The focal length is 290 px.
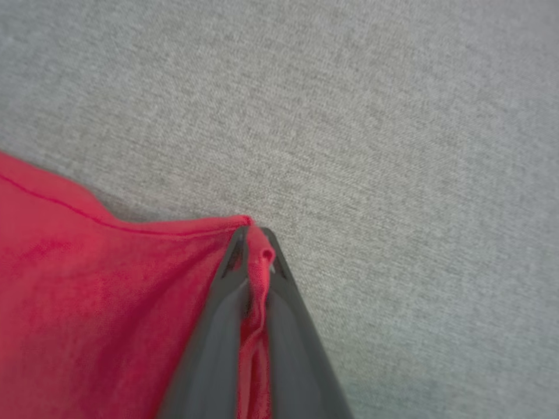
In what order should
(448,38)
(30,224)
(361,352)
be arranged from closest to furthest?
1. (30,224)
2. (361,352)
3. (448,38)

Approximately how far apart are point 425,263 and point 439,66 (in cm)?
7.7

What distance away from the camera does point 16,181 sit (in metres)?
0.074

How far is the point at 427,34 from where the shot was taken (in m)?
0.120

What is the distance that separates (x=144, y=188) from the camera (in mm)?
83

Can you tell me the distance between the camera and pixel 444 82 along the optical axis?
11.9 centimetres

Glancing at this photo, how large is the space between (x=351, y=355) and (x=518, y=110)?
0.398ft

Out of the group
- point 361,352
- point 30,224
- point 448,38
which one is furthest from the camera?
point 448,38

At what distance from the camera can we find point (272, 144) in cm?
9.6

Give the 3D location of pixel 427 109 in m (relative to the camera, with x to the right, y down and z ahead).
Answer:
(0.055, -0.038, 0.115)

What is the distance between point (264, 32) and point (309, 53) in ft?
0.057

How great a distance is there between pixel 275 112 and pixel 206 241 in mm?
48

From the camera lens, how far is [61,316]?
7.4 cm

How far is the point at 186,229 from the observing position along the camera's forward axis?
8.6 cm

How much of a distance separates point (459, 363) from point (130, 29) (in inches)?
6.34

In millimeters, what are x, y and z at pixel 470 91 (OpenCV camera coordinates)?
(76, -47, 122)

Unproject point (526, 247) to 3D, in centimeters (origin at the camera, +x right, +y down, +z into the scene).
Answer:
(9.6, 1.5, 12.1)

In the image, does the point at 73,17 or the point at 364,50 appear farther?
the point at 364,50

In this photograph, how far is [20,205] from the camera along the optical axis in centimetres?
7.4

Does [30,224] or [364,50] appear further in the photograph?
[364,50]

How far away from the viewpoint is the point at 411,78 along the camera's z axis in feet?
0.376

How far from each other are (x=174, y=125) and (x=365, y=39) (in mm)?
78

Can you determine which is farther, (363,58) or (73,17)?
(363,58)
